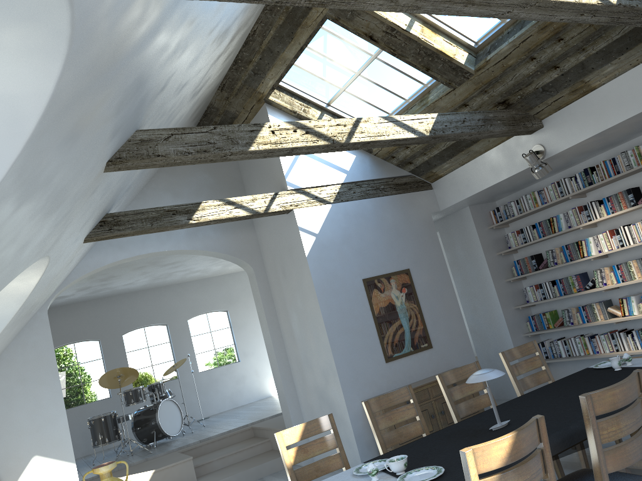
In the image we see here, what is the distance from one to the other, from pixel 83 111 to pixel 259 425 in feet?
22.6

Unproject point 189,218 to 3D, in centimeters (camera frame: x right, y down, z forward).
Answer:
(-144, -24, 608)

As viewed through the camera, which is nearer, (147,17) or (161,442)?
(147,17)

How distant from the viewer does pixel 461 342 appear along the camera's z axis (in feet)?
23.8

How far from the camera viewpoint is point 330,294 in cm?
659

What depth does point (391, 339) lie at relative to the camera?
6.80 m

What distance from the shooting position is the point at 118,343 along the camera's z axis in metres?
11.4

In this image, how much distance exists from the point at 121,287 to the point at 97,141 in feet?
27.3

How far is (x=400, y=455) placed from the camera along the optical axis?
310cm

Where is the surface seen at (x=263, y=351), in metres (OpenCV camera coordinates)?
(-1.33, 2.54, 12.77)

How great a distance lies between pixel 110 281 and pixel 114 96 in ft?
25.6

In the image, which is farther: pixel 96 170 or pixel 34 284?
pixel 34 284

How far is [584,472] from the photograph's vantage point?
298cm

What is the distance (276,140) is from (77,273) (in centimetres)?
351

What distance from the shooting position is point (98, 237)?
5.62 metres

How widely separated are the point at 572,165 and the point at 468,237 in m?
1.74

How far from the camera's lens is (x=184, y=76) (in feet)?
13.8

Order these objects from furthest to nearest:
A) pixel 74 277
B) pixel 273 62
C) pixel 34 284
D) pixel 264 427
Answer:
1. pixel 264 427
2. pixel 74 277
3. pixel 273 62
4. pixel 34 284

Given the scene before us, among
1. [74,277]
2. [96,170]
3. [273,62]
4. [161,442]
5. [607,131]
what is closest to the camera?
[96,170]

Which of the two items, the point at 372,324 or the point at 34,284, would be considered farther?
the point at 372,324

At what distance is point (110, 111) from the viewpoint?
2.96 metres

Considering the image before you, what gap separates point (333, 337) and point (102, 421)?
4.67 meters

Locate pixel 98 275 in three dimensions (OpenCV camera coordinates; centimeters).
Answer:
(-369, 59, 923)
